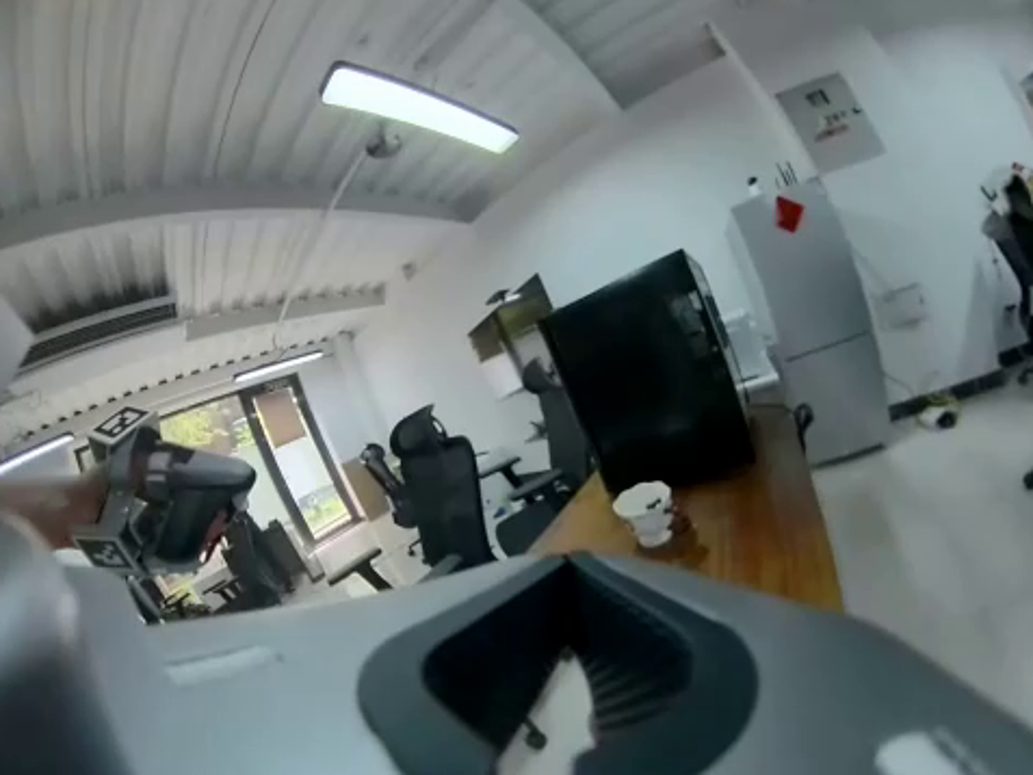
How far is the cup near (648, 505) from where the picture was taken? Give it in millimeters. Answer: About 548 mm
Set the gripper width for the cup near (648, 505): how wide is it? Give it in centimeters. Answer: About 9.1 cm
